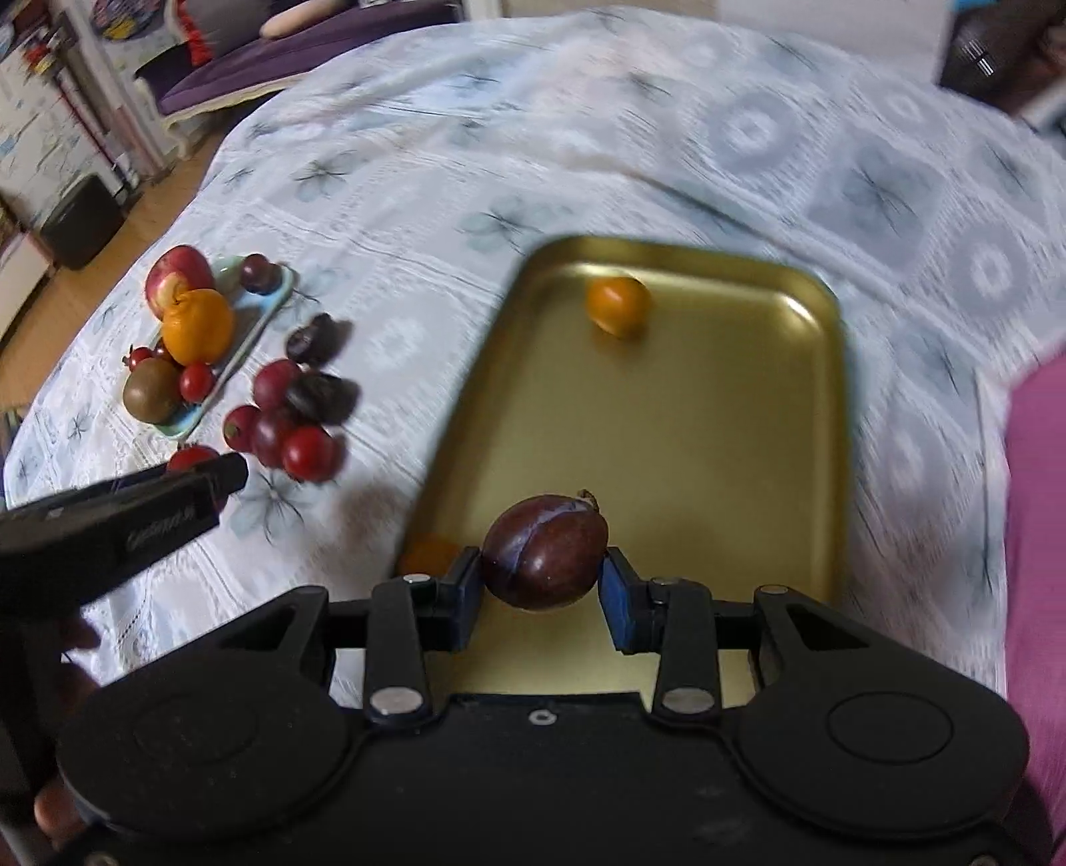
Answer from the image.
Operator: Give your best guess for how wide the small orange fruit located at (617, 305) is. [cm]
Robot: 4.0 cm
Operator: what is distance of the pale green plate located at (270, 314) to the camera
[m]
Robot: Depth: 0.382 m.
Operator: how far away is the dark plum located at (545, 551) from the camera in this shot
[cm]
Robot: Approximately 13.0 cm.
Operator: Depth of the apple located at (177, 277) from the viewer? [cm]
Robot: 34.3 cm from the camera.
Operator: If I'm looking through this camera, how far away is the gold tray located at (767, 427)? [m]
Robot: Roughly 0.271 m from the viewpoint.
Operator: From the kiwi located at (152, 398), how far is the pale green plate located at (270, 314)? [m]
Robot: roughly 0.132 m
